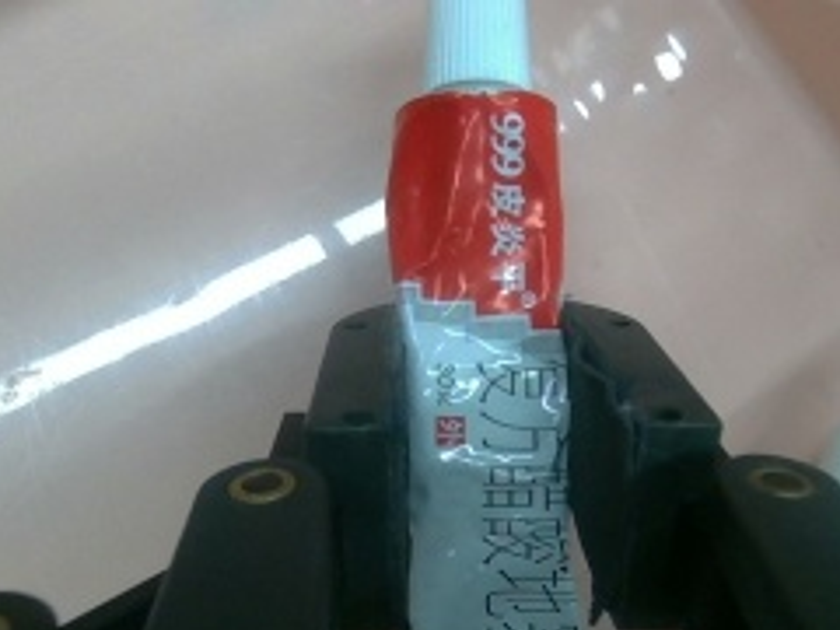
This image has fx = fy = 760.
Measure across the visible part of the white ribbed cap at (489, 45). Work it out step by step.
True span ≈ 1.3 cm
Opposite edges: (428, 45), (526, 45)
Span in pixels = 526 - 428 = 98 px
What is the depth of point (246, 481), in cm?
7.8
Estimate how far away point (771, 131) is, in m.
0.121
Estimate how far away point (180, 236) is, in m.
0.114
